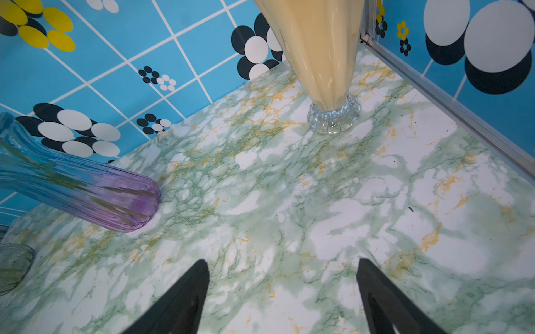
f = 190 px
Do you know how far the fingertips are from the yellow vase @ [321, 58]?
About 209 millimeters.
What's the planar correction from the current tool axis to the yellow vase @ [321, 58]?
Right 47 millimeters, up 93 millimeters.
